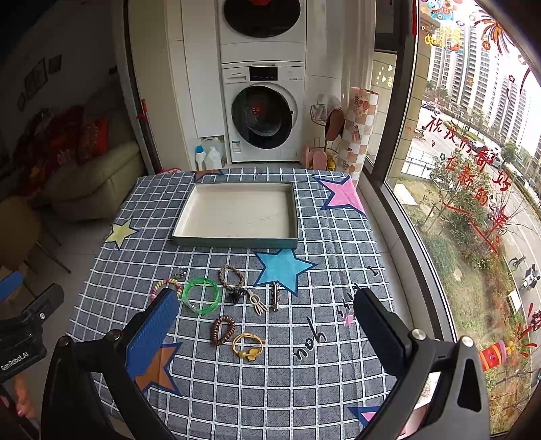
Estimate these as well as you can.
### vertically in the picture, does the grey checked cloth at 280,394 go down or up to reach the shallow tray at 247,214?
Up

### Does the grey checked cloth at 280,394 lie closer to the camera than the shallow tray at 247,214, or farther from it?
Closer

### width of the shallow tray at 247,214 more than 0.14 meters? True or false?
True

